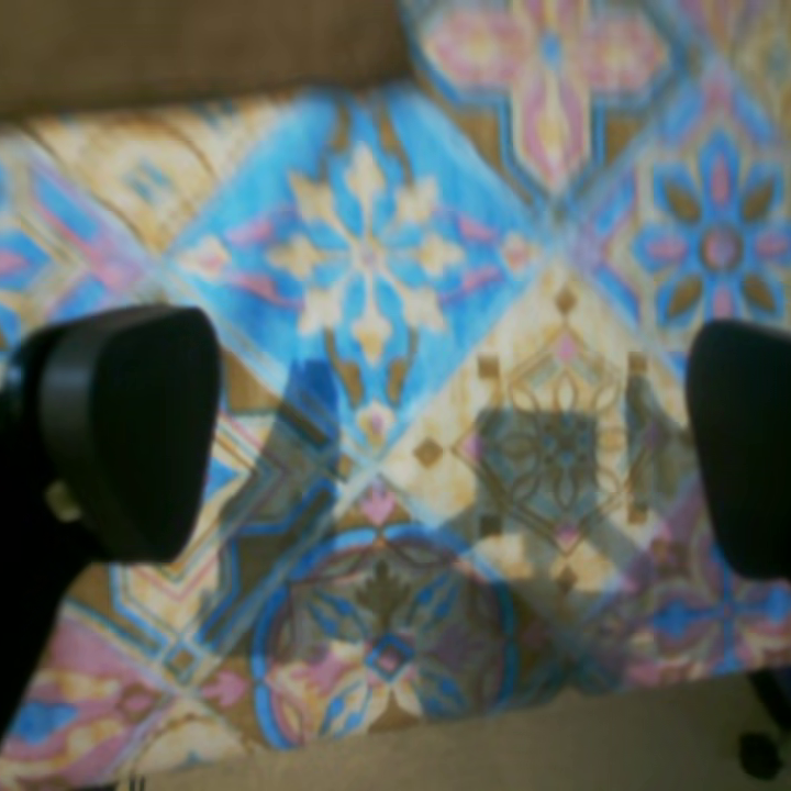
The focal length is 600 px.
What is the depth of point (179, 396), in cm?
7.7
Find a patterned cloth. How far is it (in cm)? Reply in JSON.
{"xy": [459, 243], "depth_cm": 19.1}
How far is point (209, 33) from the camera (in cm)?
17.2
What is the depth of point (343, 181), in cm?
18.2
